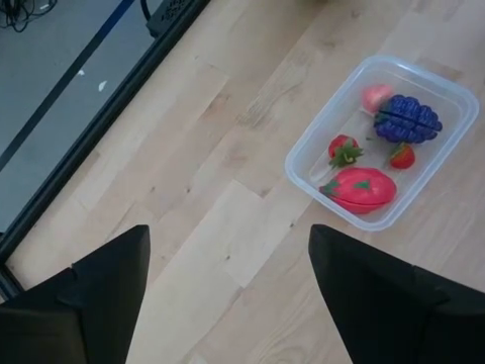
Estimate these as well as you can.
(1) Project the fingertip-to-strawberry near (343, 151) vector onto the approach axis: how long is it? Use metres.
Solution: About 0.249 m, forward only.
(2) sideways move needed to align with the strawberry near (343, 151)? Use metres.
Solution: That's 0.141 m to the right.
